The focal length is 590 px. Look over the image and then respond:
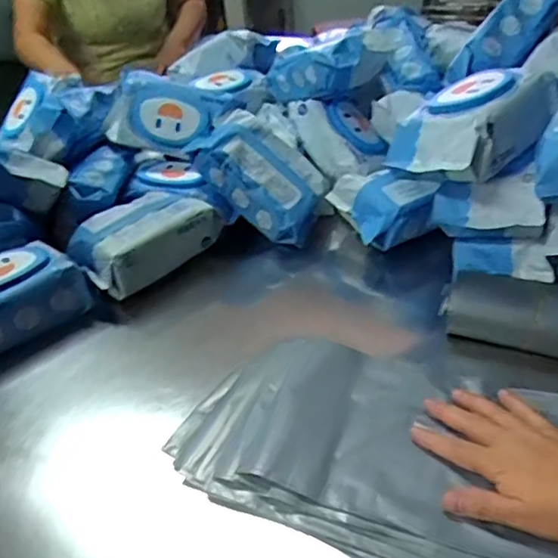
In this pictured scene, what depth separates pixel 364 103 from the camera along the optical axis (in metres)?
0.822

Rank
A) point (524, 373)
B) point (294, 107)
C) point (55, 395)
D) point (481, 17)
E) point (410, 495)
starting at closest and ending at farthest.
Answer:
point (410, 495), point (524, 373), point (55, 395), point (294, 107), point (481, 17)

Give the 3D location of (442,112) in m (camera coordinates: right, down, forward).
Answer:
(0.163, -0.166, 0.590)

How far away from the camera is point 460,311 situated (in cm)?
60.2

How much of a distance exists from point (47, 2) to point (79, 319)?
2.908 feet

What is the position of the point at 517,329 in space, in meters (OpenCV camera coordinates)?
(0.234, 0.049, 0.583)

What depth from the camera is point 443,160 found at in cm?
58.2

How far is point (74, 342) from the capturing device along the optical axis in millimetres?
690

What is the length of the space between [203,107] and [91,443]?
457mm

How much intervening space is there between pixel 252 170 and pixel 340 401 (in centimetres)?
34.4

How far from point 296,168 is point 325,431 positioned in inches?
15.21

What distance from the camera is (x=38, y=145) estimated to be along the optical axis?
2.650ft

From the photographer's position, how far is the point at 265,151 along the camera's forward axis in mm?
783

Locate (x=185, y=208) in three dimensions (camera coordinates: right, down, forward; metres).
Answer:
(-0.118, -0.089, 0.747)

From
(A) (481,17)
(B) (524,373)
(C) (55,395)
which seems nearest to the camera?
(B) (524,373)

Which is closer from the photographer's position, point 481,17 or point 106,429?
point 106,429

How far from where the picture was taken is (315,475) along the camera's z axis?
1.606ft

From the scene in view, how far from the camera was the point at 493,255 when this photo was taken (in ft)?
2.094

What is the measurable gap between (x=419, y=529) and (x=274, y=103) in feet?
2.217

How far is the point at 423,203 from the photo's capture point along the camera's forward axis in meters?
0.739

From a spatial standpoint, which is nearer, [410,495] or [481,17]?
[410,495]

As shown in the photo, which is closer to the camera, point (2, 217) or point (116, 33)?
point (2, 217)

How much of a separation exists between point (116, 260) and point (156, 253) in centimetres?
5.1
